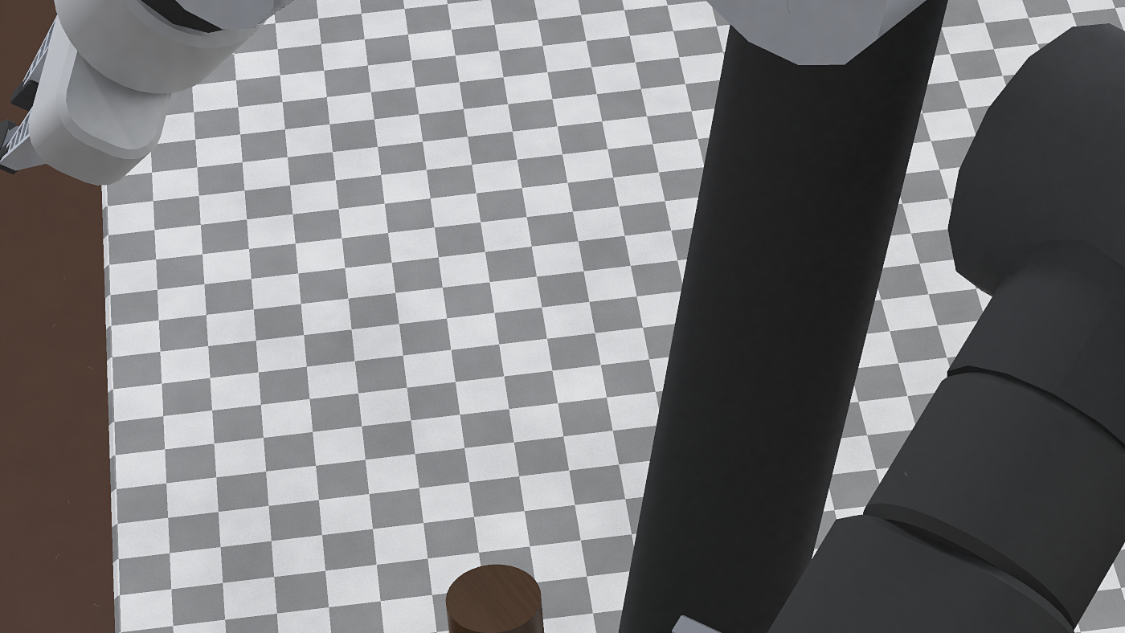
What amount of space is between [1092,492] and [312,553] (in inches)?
27.00

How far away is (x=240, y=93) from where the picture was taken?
185.1cm

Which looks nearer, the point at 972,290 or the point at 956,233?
the point at 956,233

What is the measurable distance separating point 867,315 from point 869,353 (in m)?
0.519

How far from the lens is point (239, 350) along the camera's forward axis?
1.705m

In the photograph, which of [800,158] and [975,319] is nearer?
[800,158]

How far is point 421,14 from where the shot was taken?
1.893 meters

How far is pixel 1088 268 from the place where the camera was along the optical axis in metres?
0.981

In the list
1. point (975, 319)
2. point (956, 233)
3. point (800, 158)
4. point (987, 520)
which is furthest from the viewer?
point (975, 319)

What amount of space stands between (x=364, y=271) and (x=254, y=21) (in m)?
0.499

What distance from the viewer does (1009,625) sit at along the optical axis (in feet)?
3.113

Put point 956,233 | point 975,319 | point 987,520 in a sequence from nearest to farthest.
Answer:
point 987,520 → point 956,233 → point 975,319

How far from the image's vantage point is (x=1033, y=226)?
3.271 feet

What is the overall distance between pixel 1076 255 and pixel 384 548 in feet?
2.180

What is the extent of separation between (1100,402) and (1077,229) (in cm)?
5.0

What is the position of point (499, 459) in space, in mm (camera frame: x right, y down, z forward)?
(-28, 64, 1640)

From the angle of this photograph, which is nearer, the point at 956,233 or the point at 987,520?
the point at 987,520

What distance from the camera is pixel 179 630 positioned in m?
1.572

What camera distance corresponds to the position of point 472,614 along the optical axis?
1150mm

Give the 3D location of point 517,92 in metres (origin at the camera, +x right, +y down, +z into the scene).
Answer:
(-0.022, -0.111, 1.839)

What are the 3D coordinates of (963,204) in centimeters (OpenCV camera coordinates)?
(11.0, -3.1, 101.3)

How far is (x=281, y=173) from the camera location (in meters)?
1.802

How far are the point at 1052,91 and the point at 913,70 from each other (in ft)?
0.245
